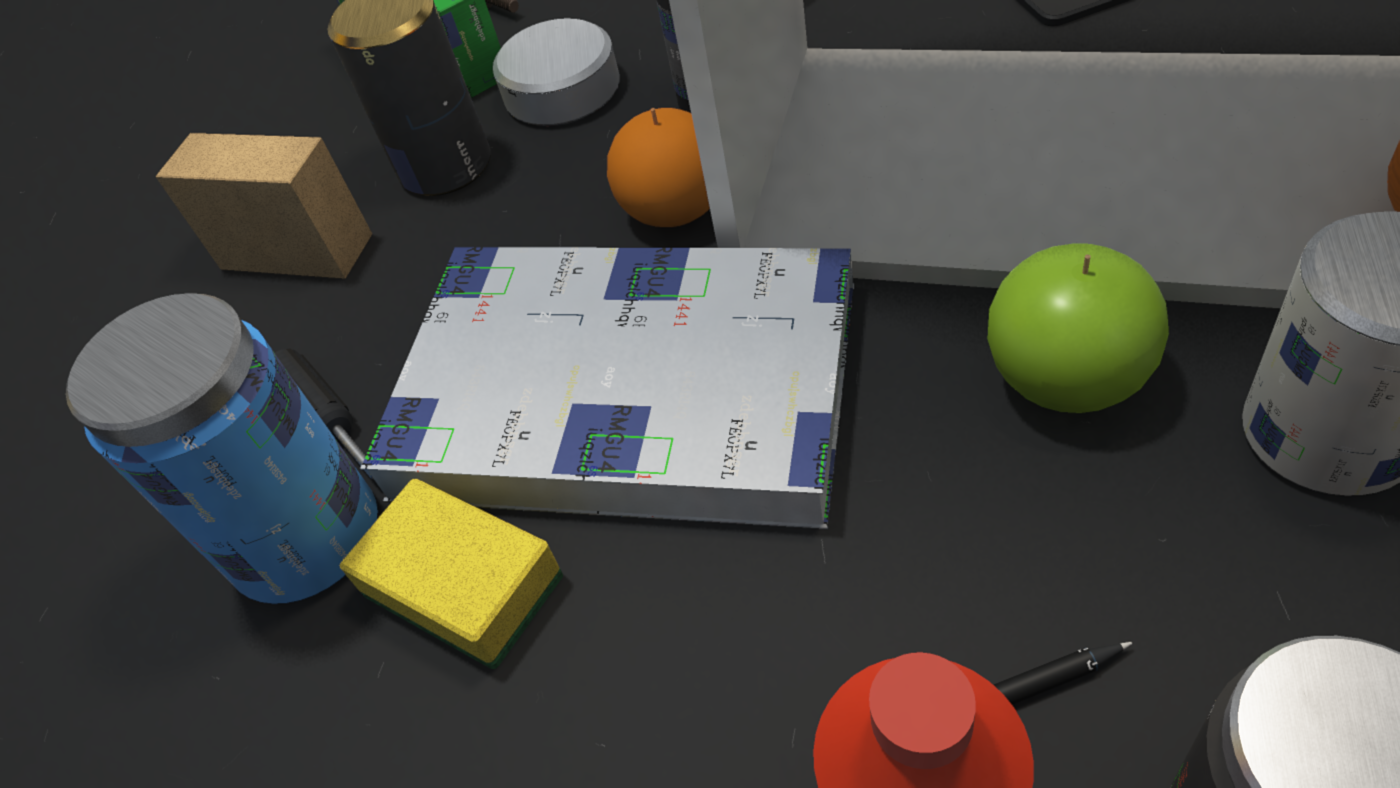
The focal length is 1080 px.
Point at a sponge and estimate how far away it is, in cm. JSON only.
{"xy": [454, 571], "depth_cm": 49.7}
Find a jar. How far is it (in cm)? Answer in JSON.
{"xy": [222, 444], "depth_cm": 44.6}
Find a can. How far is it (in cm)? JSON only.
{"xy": [556, 72], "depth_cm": 73.1}
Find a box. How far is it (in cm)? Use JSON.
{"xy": [267, 203], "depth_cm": 64.4}
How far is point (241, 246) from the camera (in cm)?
68.5
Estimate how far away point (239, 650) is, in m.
0.526
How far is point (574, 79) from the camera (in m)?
0.726
